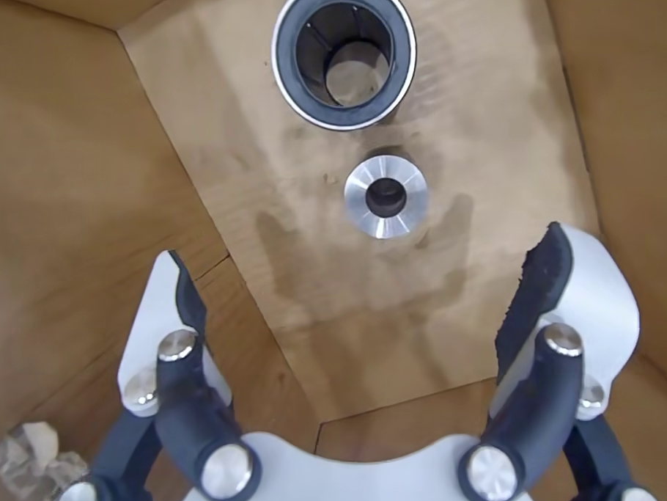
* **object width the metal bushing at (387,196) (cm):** 3.6
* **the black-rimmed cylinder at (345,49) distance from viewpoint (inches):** 7.0
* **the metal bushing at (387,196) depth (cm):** 15.4
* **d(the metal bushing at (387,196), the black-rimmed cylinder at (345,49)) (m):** 0.085
